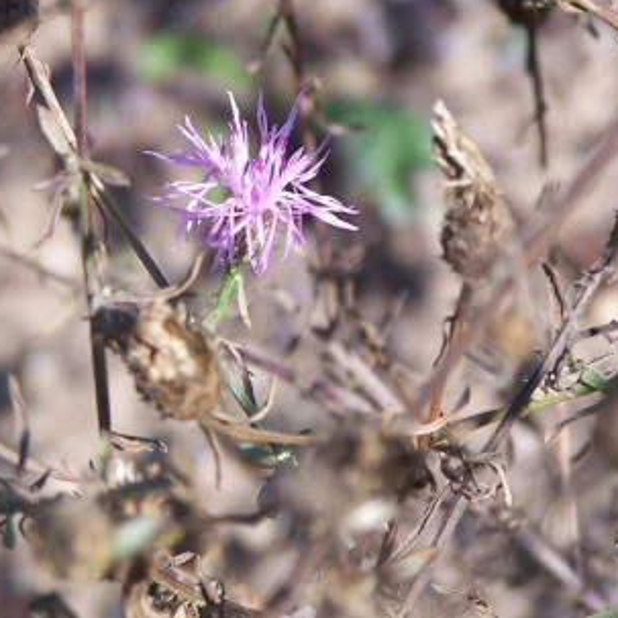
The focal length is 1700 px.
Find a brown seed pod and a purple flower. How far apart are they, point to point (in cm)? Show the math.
Brown seed pod: pixel (468, 200), depth ≈ 20.1 cm
Purple flower: pixel (249, 190), depth ≈ 20.0 cm
Difference across the image ≈ 2.6 cm
Depth difference = 20.1 − 20.0 = 0.1 cm
Distance = √(difference across the image² + depth difference²) = √(2.6² + 0.1²) = 2.6 cm
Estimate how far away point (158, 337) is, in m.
0.170
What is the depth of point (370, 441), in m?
0.151
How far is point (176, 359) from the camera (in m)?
0.170
